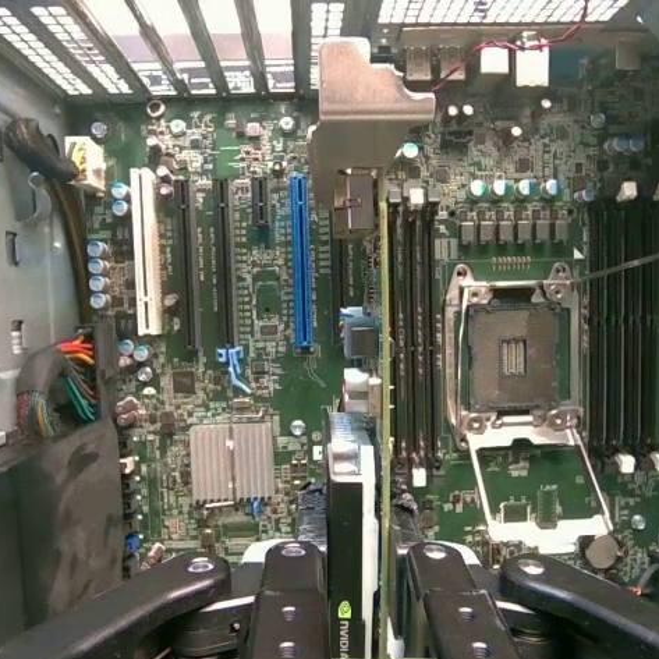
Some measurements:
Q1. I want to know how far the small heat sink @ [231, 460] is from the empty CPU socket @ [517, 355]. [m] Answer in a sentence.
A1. The Euclidean distance from the small heat sink @ [231, 460] to the empty CPU socket @ [517, 355] measures 0.169 metres.

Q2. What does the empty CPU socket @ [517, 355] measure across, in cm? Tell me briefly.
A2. The empty CPU socket @ [517, 355] is approximately 4.9 centimetres in width.

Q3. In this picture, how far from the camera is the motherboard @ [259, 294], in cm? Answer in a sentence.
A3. From the viewpoint of this photo, the motherboard @ [259, 294] is 30.0 centimetres away.

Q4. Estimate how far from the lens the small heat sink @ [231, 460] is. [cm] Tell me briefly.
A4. The small heat sink @ [231, 460] sits 30.1 centimetres from the camera.

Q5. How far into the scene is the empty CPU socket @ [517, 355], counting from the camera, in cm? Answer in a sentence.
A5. The range from the camera to the empty CPU socket @ [517, 355] is 30.6 centimetres.

